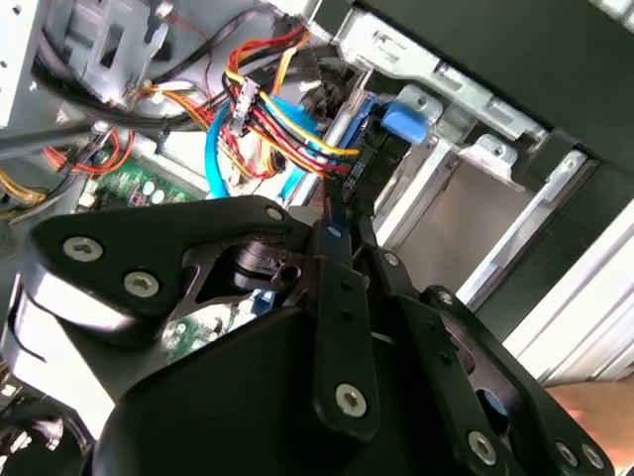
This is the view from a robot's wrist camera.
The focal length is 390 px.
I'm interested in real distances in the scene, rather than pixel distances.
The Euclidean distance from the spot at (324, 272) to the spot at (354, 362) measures 3 centimeters.
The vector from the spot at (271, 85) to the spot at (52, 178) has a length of 22 centimeters.
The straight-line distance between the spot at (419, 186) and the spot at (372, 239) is 4 centimeters.
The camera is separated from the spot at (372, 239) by 14 centimeters.
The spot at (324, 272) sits 9 centimeters from the camera.
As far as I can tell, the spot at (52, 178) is 32 centimeters from the camera.
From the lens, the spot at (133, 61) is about 24 centimeters away.
